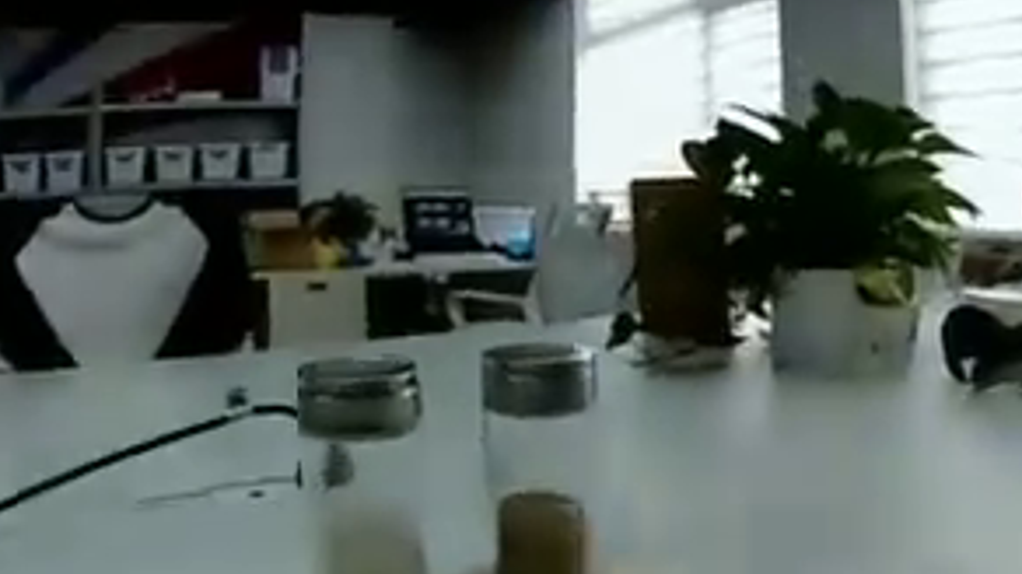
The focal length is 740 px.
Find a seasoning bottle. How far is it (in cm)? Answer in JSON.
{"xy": [355, 404], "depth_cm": 28.7}
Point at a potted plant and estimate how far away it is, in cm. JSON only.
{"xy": [838, 197], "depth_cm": 84.2}
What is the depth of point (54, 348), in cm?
92.3
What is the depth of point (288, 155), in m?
4.722
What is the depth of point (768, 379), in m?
0.843
